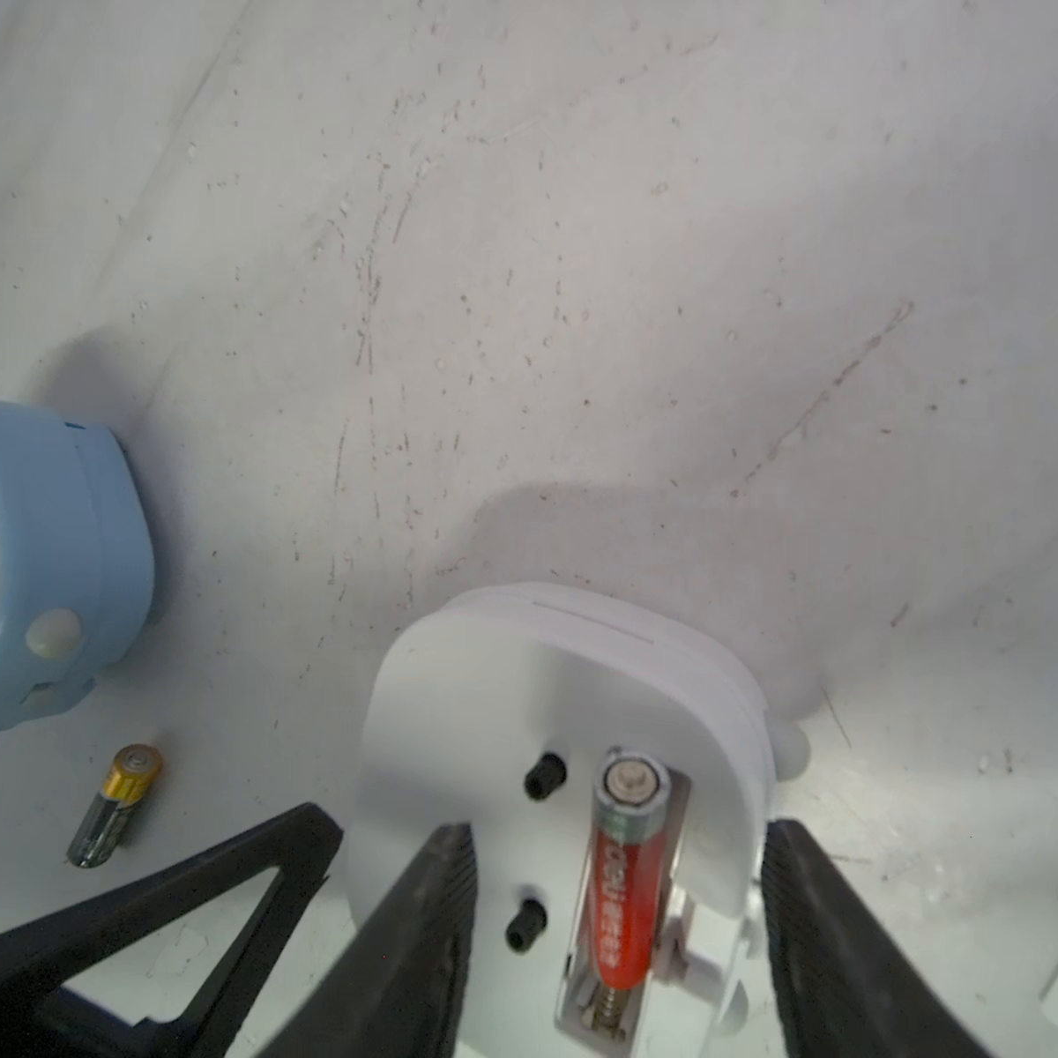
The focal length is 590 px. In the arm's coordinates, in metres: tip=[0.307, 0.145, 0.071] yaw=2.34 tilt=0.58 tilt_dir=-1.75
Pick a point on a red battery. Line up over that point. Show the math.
Red battery: pixel (631, 791)
Spot straight below the gripper: (634, 827)
Offset right in the picture ≈ -0.001 m
Offset up in the picture ≈ 0.005 m
Picture right, in the arm's axes = (cos(yaw), sin(yaw)) = (cos(2.34), sin(2.34)) = (-0.696, 0.718)
Picture up, in the arm's axes = (-sin(yaw), cos(yaw)) = (-0.718, -0.696)
Move = offset right * picture right + offset up * picture up = -0.001 * (-0.696, 0.718) + 0.005 * (-0.718, -0.696) = (-0.003, -0.004) m
Target = tip + move = (0.307, 0.145) + (-0.003, -0.004) = (0.304, 0.141) m
Length of the move = sqrt((-0.003)^2 + (-0.004)^2) = 0.005 m
Lined up already (within 0.02 m)? 0.005 < 0.02, so yes
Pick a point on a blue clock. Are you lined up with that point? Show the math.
Blue clock: pixel (14, 545)
Spot straight below the gripper: (634, 827)
Offset right in the picture ≈ -0.189 m
Offset up in the picture ≈ 0.041 m
Picture right, in the arm's axes = (cos(yaw), sin(yaw)) = (cos(2.34), sin(2.34)) = (-0.696, 0.718)
Picture up, in the arm's axes = (-sin(yaw), cos(yaw)) = (-0.718, -0.696)
Move = offset right * picture right + offset up * picture up = -0.189 * (-0.696, 0.718) + 0.041 * (-0.718, -0.696) = (0.102, -0.164) m
Target = tip + move = (0.307, 0.145) + (0.102, -0.164) = (0.409, -0.019) m
Length of the move = sqrt(0.102^2 + (-0.164)^2) = 0.193 m
Lined up (within 0.02 m)? 0.193 >= 0.02, so no
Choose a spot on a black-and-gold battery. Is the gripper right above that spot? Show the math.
Black-and-gold battery: pixel (137, 762)
Spot straight below the gripper: (634, 827)
Offset right in the picture ≈ -0.201 m
Offset up in the picture ≈ -0.032 m, after correcting for the viewing angle (in raw pixels, the point is above the landing spot)
Picture right, in the arm's axes = (cos(yaw), sin(yaw)) = (cos(2.34), sin(2.34)) = (-0.696, 0.718)
Picture up, in the arm's axes = (-sin(yaw), cos(yaw)) = (-0.718, -0.696)
Move = offset right * picture right + offset up * picture up = -0.201 * (-0.696, 0.718) + (-0.032) * (-0.718, -0.696) = (0.163, -0.122) m
Target = tip + move = (0.307, 0.145) + (0.163, -0.122) = (0.470, 0.023) m
Length of the move = sqrt(0.163^2 + (-0.122)^2) = 0.204 m
Lined up (within 0.02 m)? 0.204 >= 0.02, so no
